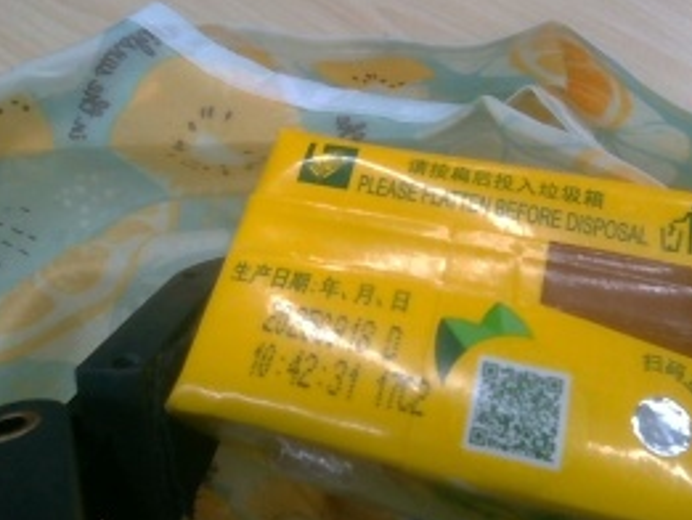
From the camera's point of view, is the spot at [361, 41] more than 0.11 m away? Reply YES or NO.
YES
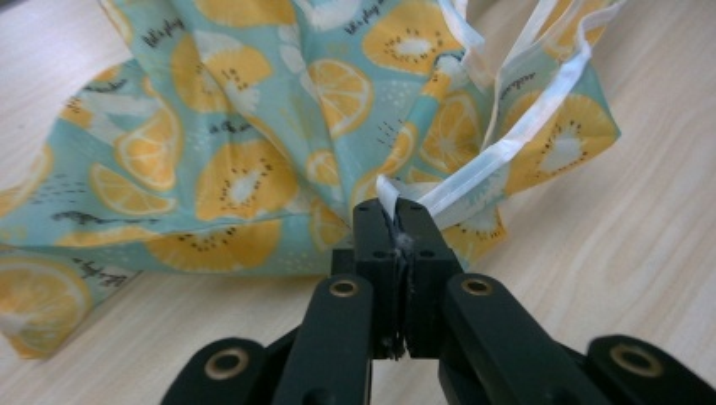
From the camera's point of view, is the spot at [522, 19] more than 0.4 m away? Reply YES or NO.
NO
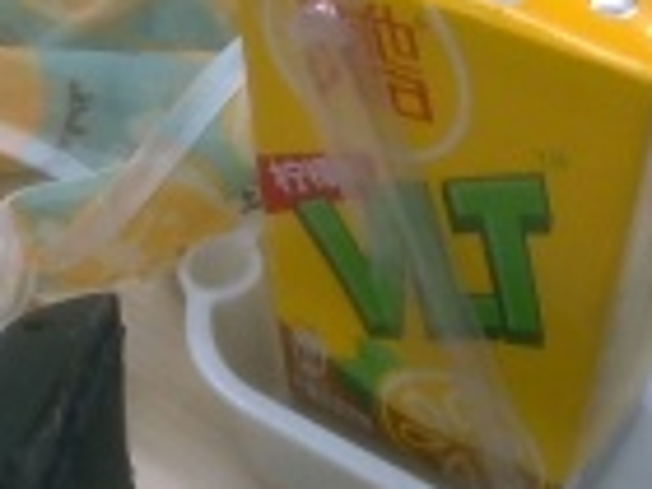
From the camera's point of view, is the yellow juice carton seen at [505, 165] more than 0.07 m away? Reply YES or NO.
YES
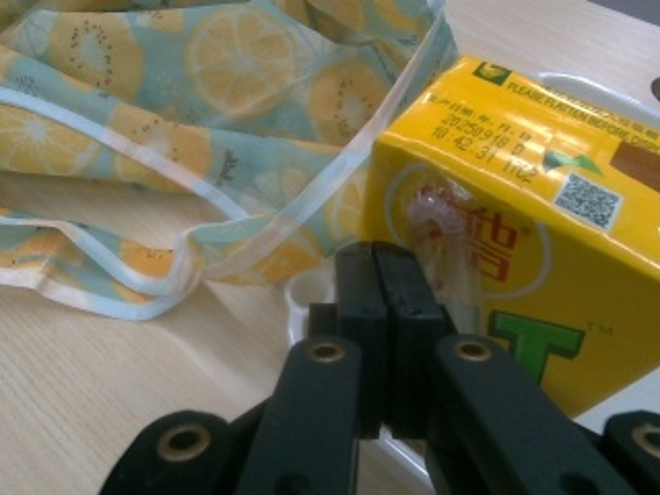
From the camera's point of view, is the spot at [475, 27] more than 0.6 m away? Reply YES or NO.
NO
